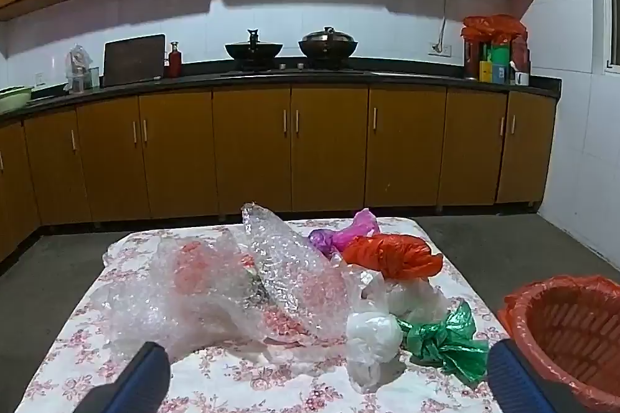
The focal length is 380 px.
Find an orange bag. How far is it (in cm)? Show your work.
Pixel: (396, 256)
Edge pixels: (342, 255), (442, 258)
Apparent span = √((442 - 342)² + (258 - 255)²) = 100 px
Physical span ≈ 11.8 cm
Depth = focal length · physical span / apparent span = 380 · 11.8 / 100 = 44.8 cm
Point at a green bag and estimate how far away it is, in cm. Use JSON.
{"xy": [445, 343], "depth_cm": 36.1}
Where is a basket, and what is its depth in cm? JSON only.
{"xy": [594, 338], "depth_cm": 50.1}
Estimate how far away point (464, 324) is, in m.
0.349
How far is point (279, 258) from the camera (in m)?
0.423
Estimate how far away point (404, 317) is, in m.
0.424
